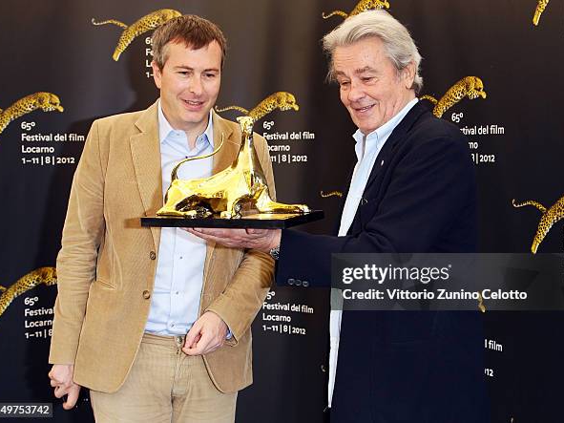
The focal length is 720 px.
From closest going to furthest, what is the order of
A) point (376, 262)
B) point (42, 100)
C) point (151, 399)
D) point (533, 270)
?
point (376, 262), point (151, 399), point (533, 270), point (42, 100)

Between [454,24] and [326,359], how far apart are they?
5.76ft

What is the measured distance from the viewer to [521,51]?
290 cm

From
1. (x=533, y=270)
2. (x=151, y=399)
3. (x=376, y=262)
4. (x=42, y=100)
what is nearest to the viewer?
(x=376, y=262)

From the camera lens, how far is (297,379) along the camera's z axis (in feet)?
11.4

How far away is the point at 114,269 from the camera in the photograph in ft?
6.72

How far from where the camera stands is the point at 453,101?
10.1 feet

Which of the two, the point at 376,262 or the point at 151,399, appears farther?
the point at 151,399

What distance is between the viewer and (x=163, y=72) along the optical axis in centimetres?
205

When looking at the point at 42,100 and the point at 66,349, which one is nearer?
the point at 66,349

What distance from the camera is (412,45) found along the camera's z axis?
1.87m

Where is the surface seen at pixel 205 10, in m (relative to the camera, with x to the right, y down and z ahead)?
(-0.36, -0.94, 3.39)

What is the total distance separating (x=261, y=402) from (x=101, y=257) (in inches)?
65.5

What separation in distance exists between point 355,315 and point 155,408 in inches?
26.4

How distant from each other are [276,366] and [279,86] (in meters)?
1.34

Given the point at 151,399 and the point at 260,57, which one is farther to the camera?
the point at 260,57

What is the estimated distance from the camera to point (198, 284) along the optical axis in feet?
6.74

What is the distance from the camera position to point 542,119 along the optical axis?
284 centimetres

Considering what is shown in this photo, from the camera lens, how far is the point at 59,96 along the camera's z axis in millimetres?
3399

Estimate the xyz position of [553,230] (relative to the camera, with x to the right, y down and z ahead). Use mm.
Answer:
(1062, 75, 2829)

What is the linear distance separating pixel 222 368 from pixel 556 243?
4.86 feet

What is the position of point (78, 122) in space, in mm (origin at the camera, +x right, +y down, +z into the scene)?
(-960, -419, 3410)

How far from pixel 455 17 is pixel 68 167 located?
1881mm
